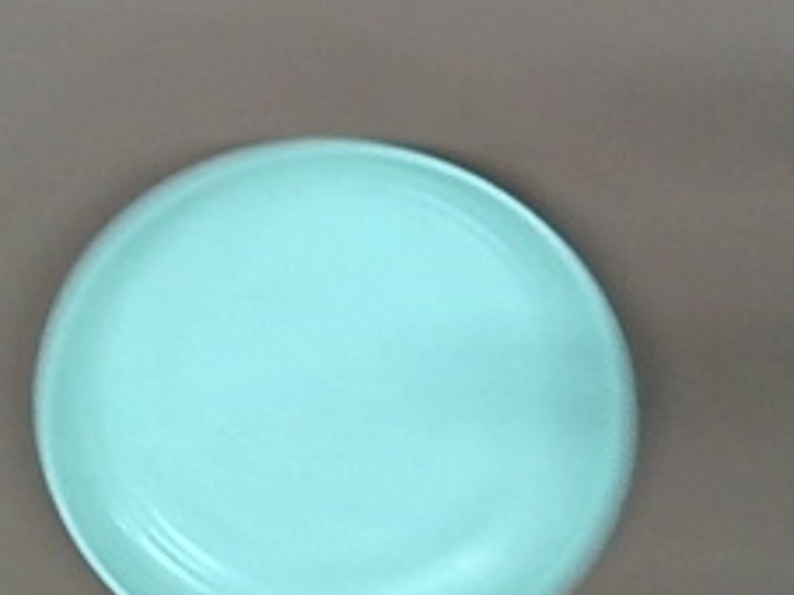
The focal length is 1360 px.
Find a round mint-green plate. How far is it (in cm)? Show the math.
Position in the image: (337, 404)
Opposite edges: (36, 413), (634, 413)
Size in pixels = 634 − 36 = 598 px
True size ≈ 20.0 cm
Depth = focal length × true size ÷ size in pixels = 1360 × 20.0 ÷ 598 = 45.5 cm
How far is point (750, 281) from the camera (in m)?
0.464
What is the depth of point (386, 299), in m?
0.462
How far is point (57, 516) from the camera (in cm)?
49.5
